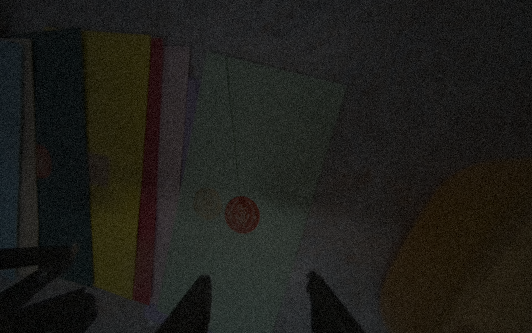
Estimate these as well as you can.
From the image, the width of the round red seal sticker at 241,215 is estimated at 0.031 m.
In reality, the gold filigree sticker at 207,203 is 0.027 m wide.
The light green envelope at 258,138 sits 0.155 m from the camera.
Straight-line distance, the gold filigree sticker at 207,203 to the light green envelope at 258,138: 0.071 m.
